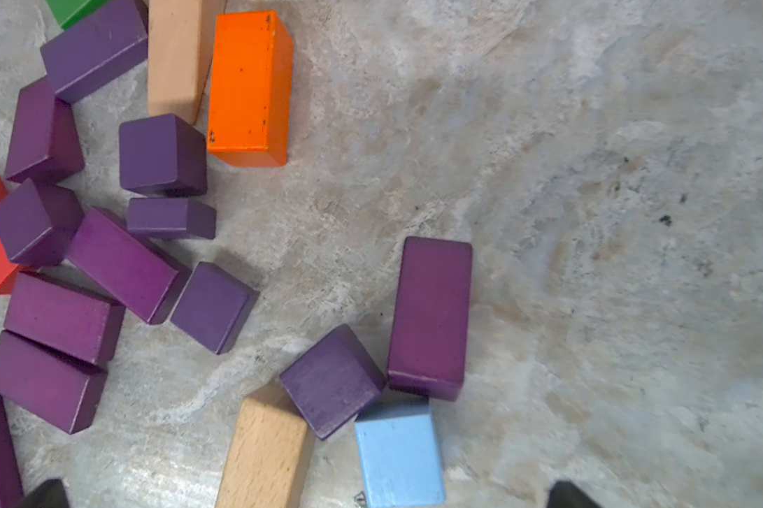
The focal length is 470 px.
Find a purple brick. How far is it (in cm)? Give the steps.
Location: (429, 338)
Edges: (395, 313), (467, 322)
Span in pixels = √((467 - 395)² + (322 - 313)²) = 73 px
Actual span ≈ 3.1 cm
Distance = focal length × actual span / span in pixels = 470 × 3.1 / 73 = 20.0 cm
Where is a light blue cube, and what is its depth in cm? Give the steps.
Location: (396, 434)
Edges: (360, 461), (439, 449)
Span in pixels = √((439 - 360)² + (461 - 449)²) = 80 px
Actual span ≈ 3.2 cm
Distance = focal length × actual span / span in pixels = 470 × 3.2 / 80 = 18.8 cm
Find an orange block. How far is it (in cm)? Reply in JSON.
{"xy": [252, 50], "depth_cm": 21.8}
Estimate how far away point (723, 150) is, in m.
0.201
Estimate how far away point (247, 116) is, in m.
0.217
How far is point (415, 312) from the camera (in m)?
0.208
